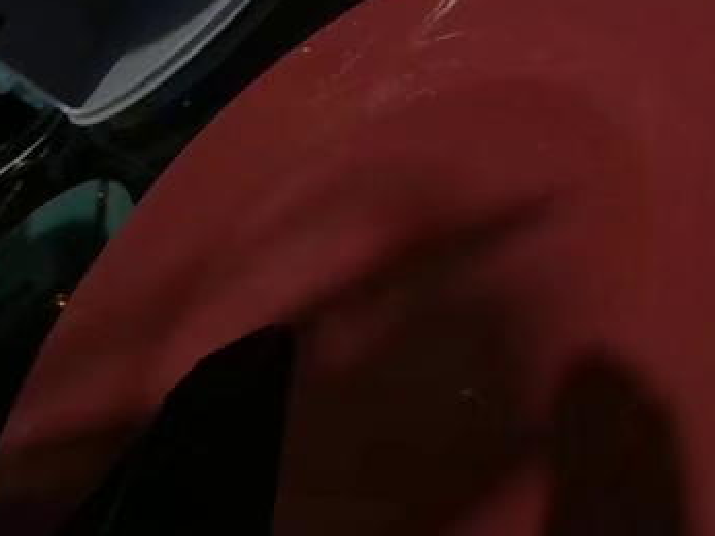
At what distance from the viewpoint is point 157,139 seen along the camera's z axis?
1.293ft

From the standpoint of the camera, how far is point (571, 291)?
148 mm

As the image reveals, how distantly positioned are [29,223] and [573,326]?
0.296 meters

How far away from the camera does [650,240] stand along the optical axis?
13.9cm

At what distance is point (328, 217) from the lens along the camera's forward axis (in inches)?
8.80

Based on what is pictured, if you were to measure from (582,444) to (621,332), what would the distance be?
0.020 m

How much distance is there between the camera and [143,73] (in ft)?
1.345

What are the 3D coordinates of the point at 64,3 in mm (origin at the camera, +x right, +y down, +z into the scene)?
(-136, -125, 406)

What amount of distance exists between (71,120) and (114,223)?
19.8cm

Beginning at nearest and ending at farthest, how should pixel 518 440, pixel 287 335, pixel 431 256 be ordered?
pixel 287 335, pixel 518 440, pixel 431 256

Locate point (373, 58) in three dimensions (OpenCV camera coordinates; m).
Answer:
(0.005, -0.060, 0.237)

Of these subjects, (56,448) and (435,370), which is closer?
(435,370)

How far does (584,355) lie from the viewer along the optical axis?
136 mm

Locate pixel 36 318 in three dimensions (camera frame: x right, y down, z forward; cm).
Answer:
(-11.8, 1.8, 33.1)

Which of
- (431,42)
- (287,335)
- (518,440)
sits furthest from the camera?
(431,42)

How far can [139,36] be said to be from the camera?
0.426m

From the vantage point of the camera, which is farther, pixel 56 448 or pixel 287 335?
pixel 56 448

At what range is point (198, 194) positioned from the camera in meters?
0.257

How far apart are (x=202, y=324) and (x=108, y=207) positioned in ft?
0.433

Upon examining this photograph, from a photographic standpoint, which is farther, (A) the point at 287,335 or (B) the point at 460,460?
(B) the point at 460,460

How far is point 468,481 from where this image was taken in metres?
0.139

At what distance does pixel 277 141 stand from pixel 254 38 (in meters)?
0.149

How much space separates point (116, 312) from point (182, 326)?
0.079 ft
